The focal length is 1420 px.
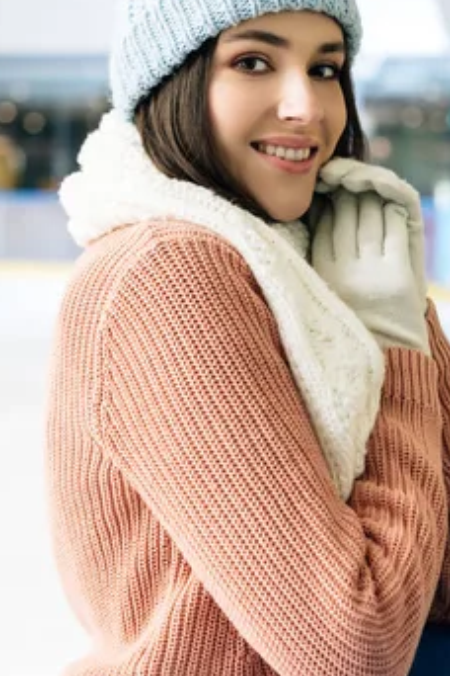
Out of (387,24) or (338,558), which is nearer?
(338,558)

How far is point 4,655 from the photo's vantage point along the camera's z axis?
141 inches

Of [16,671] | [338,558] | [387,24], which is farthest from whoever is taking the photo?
[387,24]

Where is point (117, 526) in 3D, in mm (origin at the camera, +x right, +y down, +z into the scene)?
(-97, 169, 1279)

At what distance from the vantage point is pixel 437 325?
1.56 meters

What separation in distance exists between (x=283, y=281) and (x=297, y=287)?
0.11 feet

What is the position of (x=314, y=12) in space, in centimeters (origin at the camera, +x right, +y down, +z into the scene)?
(9, -32, 137)

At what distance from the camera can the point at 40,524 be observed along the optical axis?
4860mm

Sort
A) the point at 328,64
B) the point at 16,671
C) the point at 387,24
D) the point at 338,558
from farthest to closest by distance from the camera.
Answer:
1. the point at 387,24
2. the point at 16,671
3. the point at 328,64
4. the point at 338,558

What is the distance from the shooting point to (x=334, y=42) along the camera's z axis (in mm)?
1389

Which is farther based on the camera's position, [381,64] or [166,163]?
[381,64]

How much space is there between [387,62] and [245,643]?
49.5 feet

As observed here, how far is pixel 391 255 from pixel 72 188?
319 mm

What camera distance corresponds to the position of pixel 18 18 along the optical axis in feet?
56.7

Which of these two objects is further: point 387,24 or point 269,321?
point 387,24

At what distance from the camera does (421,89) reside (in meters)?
16.2

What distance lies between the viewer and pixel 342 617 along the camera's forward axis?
1174mm

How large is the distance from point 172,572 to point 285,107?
442mm

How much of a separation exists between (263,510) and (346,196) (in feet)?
1.33

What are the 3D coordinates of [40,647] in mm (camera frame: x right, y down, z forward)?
(-472, 788, 3656)

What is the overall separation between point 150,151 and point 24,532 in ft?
11.6

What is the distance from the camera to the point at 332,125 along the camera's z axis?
1416 millimetres

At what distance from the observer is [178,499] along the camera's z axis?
1186 mm
